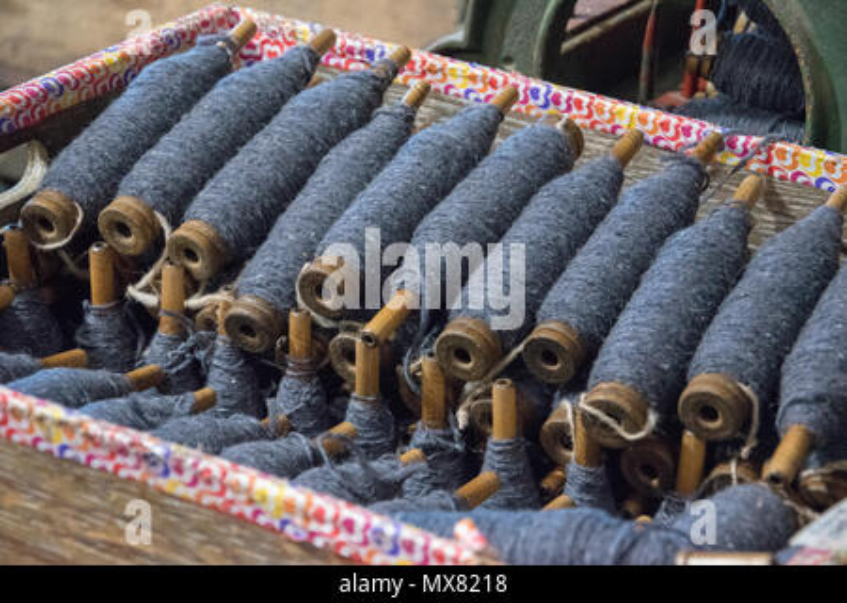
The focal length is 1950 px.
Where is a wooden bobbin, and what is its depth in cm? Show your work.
Pixel: (714, 407)
Endpoints: (682, 396), (748, 419)
Apparent span = sqrt((748 - 682)**2 + (419 - 396)**2) = 70 px
Physical span ~ 3.1 cm
Distance from the camera = focal length * physical span / apparent span = 1950 * 3.1 / 70 = 86.4 cm
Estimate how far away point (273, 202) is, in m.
1.03
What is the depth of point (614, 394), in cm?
88.1
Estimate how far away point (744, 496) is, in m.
0.82
